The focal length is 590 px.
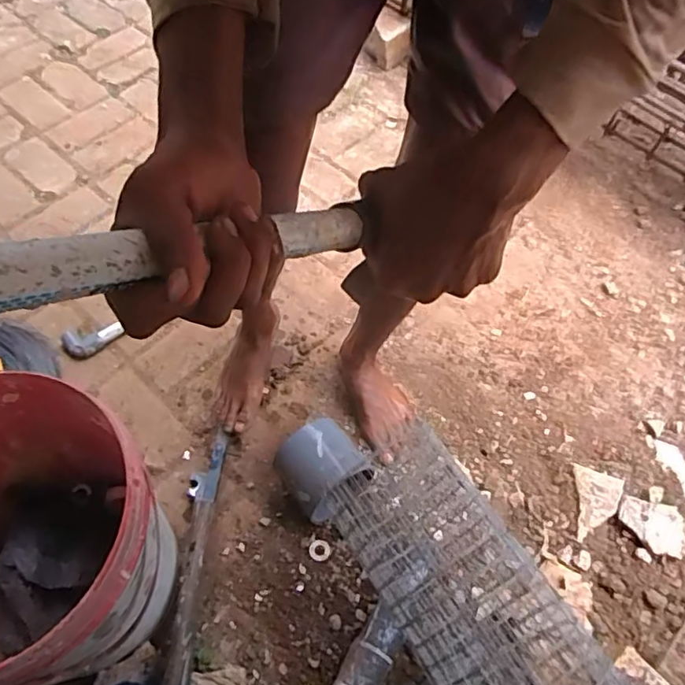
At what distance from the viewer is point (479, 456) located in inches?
39.49

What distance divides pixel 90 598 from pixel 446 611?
0.522m

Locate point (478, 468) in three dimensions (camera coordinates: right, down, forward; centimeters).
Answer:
(22.0, 20.7, 99.2)

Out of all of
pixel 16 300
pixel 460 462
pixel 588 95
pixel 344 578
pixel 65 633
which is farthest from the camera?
pixel 460 462

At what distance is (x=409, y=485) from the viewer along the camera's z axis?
97.2 centimetres

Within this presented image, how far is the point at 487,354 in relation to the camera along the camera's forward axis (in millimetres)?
1129

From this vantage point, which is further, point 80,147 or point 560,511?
point 80,147

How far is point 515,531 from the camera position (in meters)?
0.936

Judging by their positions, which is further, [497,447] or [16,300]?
[497,447]

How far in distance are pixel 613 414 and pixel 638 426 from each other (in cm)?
4.1

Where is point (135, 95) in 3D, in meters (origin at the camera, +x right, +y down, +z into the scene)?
(-0.514, -0.606, 1.436)

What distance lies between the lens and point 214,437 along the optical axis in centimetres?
100.8

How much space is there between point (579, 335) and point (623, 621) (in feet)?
1.651

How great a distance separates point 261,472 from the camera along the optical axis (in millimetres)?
986

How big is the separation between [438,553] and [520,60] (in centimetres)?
74.2

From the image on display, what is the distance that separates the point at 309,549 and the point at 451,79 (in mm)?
696

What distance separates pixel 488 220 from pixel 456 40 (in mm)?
241

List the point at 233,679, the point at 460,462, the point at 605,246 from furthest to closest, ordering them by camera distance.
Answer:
the point at 605,246
the point at 460,462
the point at 233,679

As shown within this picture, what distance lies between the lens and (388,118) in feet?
4.819

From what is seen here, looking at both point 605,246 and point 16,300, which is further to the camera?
point 605,246

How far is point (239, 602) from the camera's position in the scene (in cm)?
88.0

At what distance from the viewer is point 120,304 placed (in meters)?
0.265

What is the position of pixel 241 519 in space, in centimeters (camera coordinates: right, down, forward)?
(-16.6, 28.5, 94.8)
